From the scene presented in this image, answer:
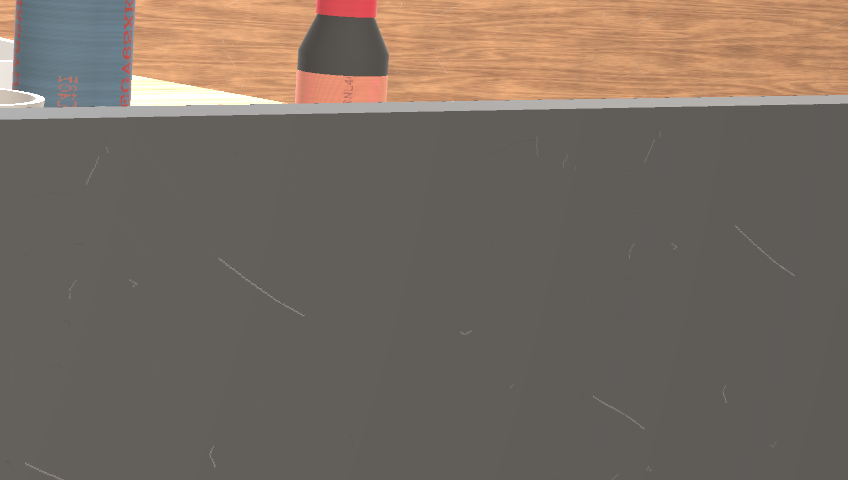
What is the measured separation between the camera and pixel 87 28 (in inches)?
46.35

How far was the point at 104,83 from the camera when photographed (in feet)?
3.888

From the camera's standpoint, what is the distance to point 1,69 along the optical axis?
4.055ft

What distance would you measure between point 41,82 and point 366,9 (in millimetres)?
188

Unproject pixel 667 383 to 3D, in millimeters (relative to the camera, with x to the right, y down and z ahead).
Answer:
(65, 38, 717)

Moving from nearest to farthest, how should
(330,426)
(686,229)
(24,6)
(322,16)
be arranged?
(330,426) < (686,229) < (24,6) < (322,16)

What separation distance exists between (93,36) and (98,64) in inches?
0.50

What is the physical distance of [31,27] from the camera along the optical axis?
1181mm

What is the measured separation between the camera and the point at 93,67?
1.181 meters

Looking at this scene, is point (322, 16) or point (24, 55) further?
point (322, 16)

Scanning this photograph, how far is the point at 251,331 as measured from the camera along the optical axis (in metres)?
0.621

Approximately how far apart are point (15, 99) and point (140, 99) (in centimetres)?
82.0

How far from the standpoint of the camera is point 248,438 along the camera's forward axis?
625mm

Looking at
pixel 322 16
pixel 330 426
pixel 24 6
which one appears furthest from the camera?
pixel 322 16

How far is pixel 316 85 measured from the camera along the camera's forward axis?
129.6cm

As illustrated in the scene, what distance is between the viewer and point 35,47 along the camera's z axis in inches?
46.49

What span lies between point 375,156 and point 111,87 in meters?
0.567

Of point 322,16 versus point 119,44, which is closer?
point 119,44

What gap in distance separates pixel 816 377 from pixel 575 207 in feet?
0.372

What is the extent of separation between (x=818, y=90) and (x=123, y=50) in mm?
3404

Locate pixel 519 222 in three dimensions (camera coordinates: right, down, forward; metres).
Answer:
(0.024, -0.004, 0.672)

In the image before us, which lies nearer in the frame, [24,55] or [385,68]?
[24,55]

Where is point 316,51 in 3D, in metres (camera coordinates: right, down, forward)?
(-0.052, -0.091, 1.294)
